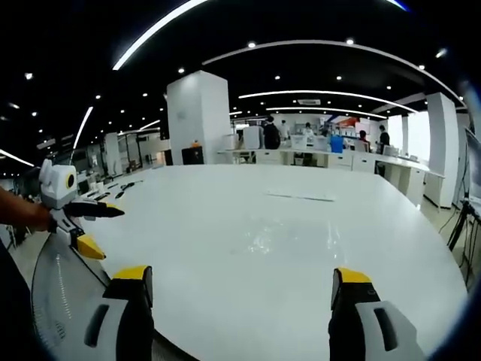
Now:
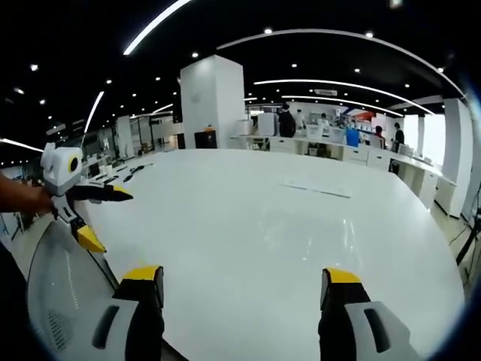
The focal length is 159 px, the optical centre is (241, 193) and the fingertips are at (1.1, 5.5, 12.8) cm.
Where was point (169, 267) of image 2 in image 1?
[160, 275]
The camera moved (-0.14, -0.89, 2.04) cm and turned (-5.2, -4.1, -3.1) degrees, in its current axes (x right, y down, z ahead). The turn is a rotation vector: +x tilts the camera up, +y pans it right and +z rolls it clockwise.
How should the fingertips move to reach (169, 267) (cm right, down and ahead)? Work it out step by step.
In image 1: (160, 275)
Lens distortion: too large to triangulate
Estimated depth ≈ 26.0 cm
Right of the camera ≈ -13.9 cm
Down from the camera ≈ 14.2 cm
Offset = (right, down, depth) - fingertips = (-13.9, 14.2, 26.0) - (1.1, 5.5, 12.8) = (-15.0, 8.7, 13.2) cm
If I closed now, would that point be between the fingertips? no
